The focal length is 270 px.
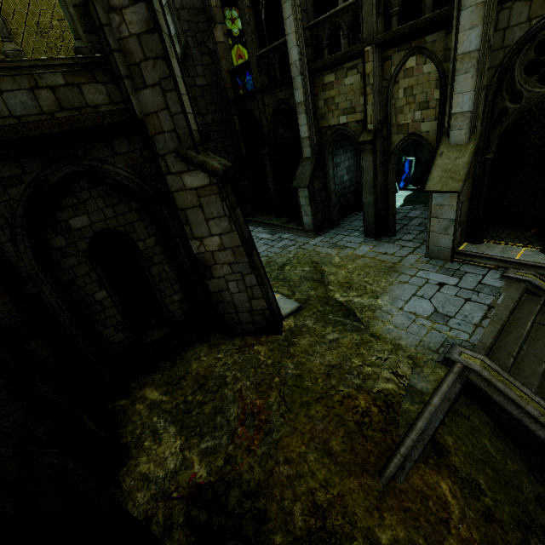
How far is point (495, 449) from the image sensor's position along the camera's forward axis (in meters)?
5.02

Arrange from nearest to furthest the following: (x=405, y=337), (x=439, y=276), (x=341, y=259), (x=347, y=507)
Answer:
(x=347, y=507) < (x=405, y=337) < (x=439, y=276) < (x=341, y=259)

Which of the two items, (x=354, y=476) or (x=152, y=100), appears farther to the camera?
(x=152, y=100)

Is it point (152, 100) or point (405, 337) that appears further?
point (405, 337)

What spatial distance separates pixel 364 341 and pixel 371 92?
8.27m

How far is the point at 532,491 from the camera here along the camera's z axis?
4789 millimetres

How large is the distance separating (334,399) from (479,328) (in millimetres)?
4026

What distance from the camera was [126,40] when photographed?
4402mm

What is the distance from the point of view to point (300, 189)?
1272 cm

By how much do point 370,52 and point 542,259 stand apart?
811 cm

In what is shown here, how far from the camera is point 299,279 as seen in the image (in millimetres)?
9781

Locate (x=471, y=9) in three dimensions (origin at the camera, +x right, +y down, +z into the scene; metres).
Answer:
(4.71, -6.23, 6.46)

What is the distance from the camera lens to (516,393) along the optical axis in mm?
5098

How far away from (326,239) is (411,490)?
9.76 metres

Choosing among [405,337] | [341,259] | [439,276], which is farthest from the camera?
[341,259]

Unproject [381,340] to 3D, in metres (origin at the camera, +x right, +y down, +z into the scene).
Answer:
(2.65, 1.65, 6.65)

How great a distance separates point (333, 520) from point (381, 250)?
29.0 ft

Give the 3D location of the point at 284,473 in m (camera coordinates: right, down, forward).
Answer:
(0.19, 3.09, 4.20)

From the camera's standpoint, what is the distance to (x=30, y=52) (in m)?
8.61

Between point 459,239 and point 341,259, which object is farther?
point 341,259

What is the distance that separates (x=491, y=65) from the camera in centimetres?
697

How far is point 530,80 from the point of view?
22.0 feet

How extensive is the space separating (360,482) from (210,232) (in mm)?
5111
